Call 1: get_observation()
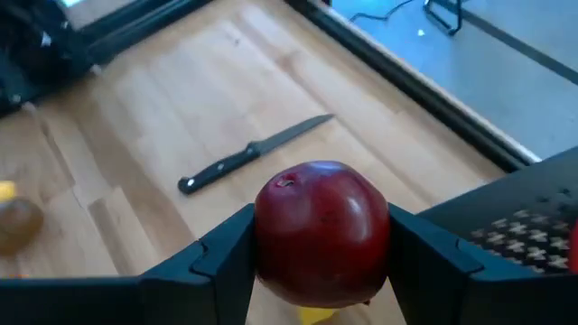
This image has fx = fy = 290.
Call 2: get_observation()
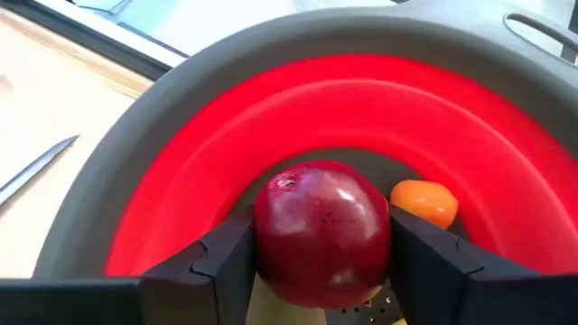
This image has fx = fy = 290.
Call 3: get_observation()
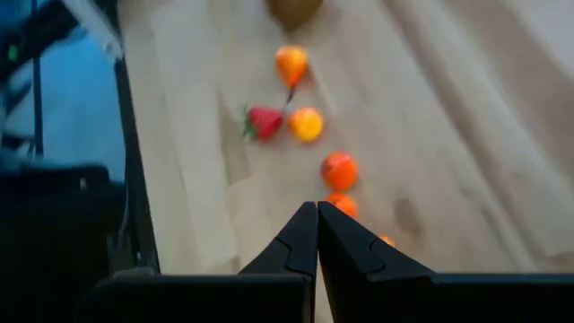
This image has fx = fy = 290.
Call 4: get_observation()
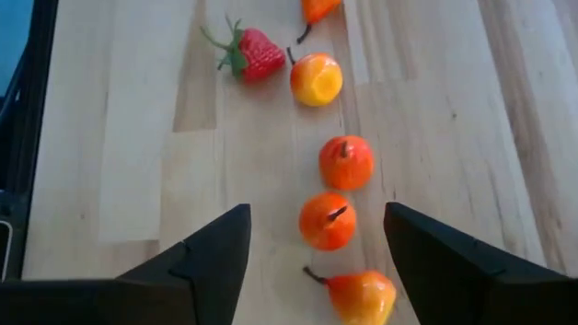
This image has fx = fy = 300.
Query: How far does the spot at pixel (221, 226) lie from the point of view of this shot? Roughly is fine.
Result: 8 centimeters.
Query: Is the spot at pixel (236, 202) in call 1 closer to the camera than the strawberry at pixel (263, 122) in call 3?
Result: No.
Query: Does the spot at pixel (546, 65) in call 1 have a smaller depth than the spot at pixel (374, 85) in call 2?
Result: No.
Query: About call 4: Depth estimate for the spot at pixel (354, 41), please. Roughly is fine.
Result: 20 centimeters.
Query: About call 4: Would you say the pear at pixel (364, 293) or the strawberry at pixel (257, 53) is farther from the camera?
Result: The strawberry.
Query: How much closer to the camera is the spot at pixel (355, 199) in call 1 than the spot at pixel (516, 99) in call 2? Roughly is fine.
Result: 3 centimeters.
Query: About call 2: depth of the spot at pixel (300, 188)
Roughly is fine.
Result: 9 centimeters.
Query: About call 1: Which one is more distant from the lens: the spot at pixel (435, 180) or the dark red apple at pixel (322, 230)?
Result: The spot at pixel (435, 180).
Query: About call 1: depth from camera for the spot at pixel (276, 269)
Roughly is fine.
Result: 9 centimeters.
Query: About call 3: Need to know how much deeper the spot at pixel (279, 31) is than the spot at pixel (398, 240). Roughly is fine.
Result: 9 centimeters.
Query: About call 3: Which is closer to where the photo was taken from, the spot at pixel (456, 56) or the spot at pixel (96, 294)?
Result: The spot at pixel (96, 294).
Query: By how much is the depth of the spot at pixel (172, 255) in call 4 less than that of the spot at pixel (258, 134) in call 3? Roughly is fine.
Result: 21 centimeters.
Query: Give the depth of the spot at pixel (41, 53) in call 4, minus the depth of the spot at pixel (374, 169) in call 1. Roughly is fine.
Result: -12 centimeters.
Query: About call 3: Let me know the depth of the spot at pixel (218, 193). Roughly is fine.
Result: 30 centimeters.
